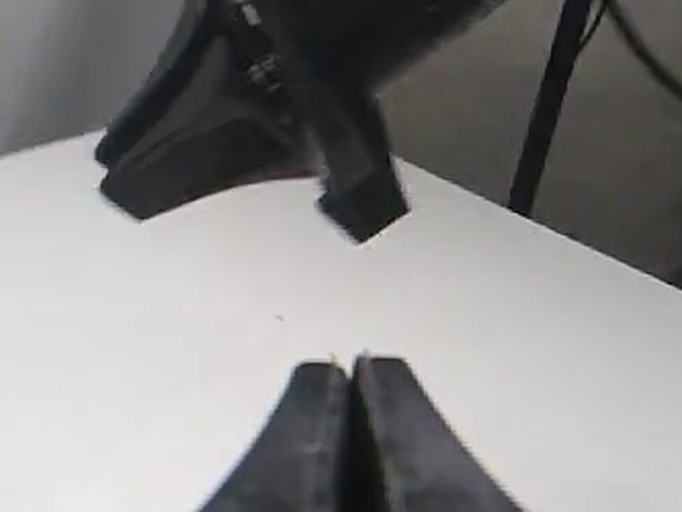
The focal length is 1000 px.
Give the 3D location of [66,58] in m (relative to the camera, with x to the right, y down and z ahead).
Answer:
(-0.297, -0.214, 1.083)

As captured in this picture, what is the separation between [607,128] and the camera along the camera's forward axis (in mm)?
3058

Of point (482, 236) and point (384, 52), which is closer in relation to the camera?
point (384, 52)

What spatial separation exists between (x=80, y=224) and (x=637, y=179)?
229.0 centimetres

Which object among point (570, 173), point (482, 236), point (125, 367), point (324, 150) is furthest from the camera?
point (570, 173)

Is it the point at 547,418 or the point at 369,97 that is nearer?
the point at 369,97

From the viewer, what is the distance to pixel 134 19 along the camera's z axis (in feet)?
3.713

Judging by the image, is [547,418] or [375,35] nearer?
[375,35]

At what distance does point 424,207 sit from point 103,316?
316 mm

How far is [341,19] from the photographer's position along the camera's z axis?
0.292 metres

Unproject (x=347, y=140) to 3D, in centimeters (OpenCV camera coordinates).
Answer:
(0.2, -3.3, 28.7)

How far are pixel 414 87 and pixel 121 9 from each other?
2033 mm

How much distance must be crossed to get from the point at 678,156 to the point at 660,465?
2.515m

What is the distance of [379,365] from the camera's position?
0.114 meters

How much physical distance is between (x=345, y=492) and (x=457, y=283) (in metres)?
0.676

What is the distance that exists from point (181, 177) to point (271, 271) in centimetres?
41.0

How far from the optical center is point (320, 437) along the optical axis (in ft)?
0.313

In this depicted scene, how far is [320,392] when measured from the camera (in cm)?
10.6

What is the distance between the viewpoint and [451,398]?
64.2cm

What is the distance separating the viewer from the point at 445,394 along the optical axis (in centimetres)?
64.6

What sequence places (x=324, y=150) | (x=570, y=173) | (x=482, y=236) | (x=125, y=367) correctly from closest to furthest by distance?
(x=324, y=150) → (x=125, y=367) → (x=482, y=236) → (x=570, y=173)

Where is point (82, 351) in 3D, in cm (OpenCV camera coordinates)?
(-15.7, 5.8, 62.0)

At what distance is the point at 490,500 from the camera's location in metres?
0.085
